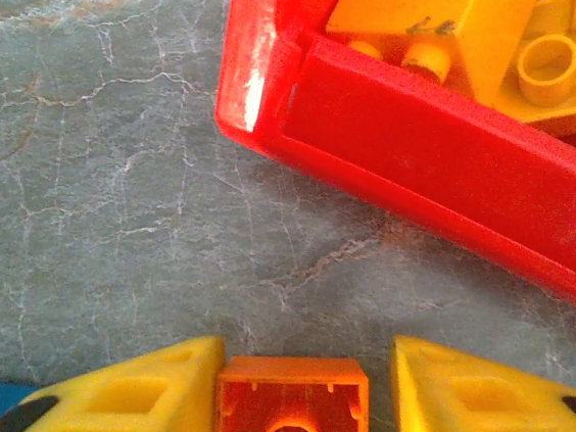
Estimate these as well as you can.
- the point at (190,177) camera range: 114 millimetres.
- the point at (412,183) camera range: 77 millimetres.
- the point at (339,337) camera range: 107 millimetres.
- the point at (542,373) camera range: 104 millimetres.
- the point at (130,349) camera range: 109 millimetres.
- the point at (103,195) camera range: 115 millimetres.
